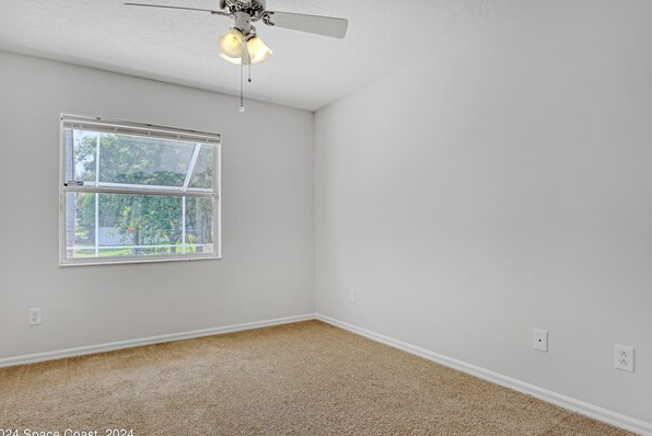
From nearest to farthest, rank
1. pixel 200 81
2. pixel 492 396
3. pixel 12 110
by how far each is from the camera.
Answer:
pixel 492 396
pixel 12 110
pixel 200 81

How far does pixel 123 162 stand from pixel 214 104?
3.23ft

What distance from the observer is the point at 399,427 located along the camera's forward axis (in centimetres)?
190

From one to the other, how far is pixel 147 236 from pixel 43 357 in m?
1.16

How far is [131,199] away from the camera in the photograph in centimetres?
335

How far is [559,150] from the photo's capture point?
2143 mm

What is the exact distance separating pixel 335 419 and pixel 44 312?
2395mm

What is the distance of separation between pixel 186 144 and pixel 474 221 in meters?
2.61

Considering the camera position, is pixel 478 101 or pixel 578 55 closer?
pixel 578 55

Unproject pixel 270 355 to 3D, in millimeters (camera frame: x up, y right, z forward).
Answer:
(-1073, -431, 3015)

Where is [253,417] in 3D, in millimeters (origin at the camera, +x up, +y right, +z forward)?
(-1046, -381, 2018)

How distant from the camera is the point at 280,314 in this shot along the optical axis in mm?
4037

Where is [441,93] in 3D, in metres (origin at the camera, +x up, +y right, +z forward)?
(0.92, 0.85, 2.86)

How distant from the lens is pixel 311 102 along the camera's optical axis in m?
4.01

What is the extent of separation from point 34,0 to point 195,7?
2.95 ft

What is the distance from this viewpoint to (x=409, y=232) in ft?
10.2

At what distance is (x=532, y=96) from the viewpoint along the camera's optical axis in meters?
2.28

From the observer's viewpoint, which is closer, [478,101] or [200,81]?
[478,101]

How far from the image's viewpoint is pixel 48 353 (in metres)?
2.92

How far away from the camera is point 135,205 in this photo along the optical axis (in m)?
3.37

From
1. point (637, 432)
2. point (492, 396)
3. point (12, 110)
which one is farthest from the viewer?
point (12, 110)

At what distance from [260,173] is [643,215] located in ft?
10.1

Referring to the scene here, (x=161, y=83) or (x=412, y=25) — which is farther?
(x=161, y=83)
